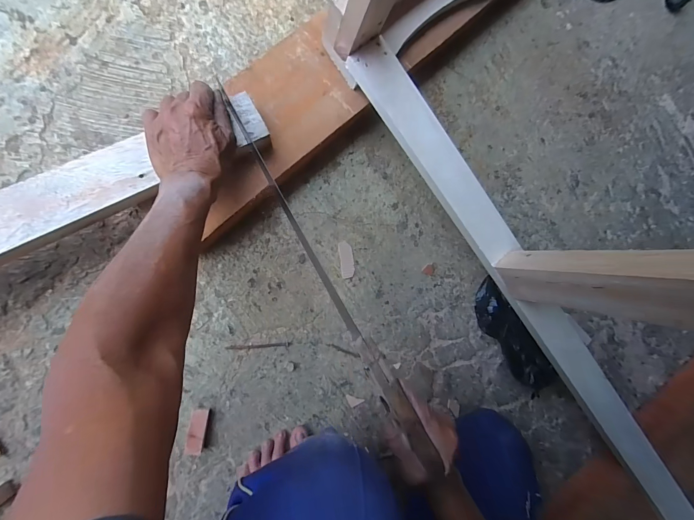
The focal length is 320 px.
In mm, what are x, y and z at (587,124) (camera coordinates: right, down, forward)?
(505, -284, 668)

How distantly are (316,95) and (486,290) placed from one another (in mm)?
449

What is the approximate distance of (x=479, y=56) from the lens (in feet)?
1.998

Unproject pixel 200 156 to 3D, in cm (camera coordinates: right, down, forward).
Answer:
(-16.9, -12.0, 36.7)

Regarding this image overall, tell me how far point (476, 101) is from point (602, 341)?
1.860 ft

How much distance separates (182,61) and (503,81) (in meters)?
0.579

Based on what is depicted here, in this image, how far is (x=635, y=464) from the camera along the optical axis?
0.588 metres

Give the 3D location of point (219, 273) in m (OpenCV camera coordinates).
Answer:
(-0.207, 0.023, 0.516)

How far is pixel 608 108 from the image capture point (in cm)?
67.6

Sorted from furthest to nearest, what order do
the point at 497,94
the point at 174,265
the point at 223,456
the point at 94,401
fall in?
the point at 497,94
the point at 223,456
the point at 174,265
the point at 94,401

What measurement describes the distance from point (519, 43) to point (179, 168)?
0.674 meters

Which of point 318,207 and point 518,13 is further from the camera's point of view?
point 518,13

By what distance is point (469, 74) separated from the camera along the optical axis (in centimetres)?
60.6

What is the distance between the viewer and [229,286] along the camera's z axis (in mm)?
520

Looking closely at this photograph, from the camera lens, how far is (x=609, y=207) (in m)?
0.682

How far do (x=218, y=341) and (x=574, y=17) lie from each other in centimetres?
93.6

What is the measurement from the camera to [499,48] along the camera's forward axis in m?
0.618

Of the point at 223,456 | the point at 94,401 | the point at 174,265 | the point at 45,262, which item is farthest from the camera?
the point at 223,456

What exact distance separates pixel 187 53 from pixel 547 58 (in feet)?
2.211

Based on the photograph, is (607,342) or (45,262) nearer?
(45,262)

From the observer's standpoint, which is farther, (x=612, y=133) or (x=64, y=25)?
(x=612, y=133)

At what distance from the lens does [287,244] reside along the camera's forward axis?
54.0cm

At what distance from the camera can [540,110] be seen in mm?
637
